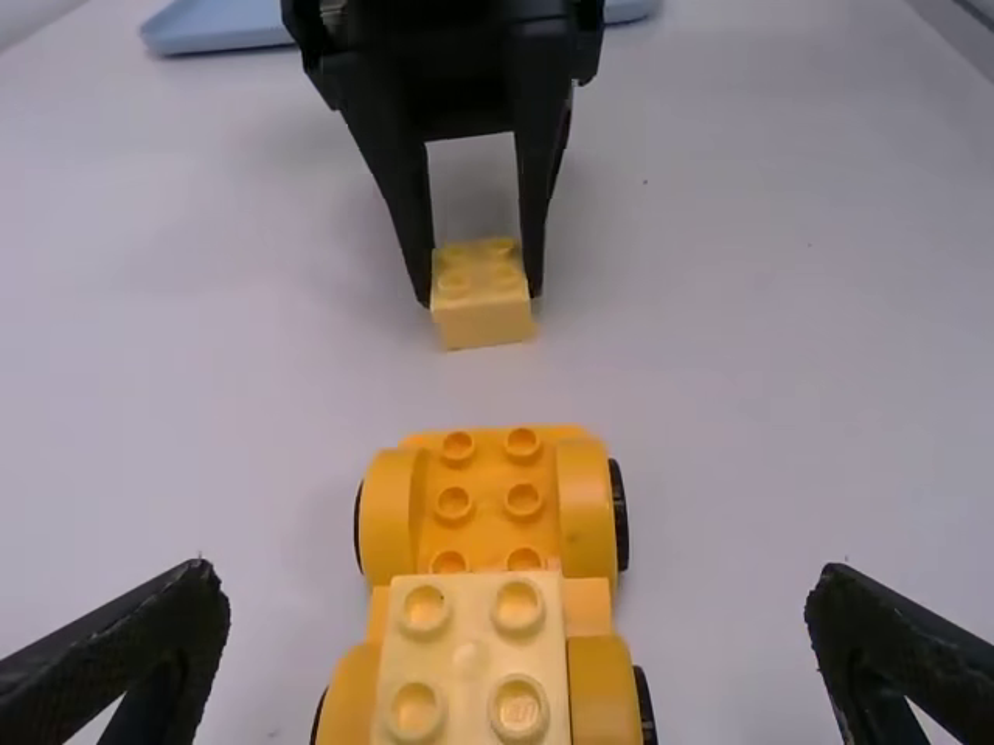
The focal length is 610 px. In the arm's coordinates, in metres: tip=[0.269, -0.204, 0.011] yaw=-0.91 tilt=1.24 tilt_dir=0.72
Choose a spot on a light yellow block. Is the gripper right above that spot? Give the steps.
Light yellow block: at (474, 643)
Where the gripper would land: (525, 631)
Error right in the image ≈ -0.009 m
Error up in the image ≈ -0.002 m
Image right, in the arm's axes = (cos(yaw), sin(yaw)) = (cos(-0.91), sin(-0.91)) = (0.614, -0.790)
Image up, in the arm's axes = (-sin(yaw), cos(yaw)) = (0.790, 0.614)
Move = error right × image right + error up × image up = -0.009 × (0.614, -0.790) + (-0.002) × (0.790, 0.614) = (-0.007, 0.006) m
New position = tip + move = (0.269, -0.204) + (-0.007, 0.006) = (0.262, -0.198) m
Length of the move = √((-0.007)² + 0.006²) = 0.009 m
Lined up (within 0.02 m)? 0.009 < 0.02, so yes
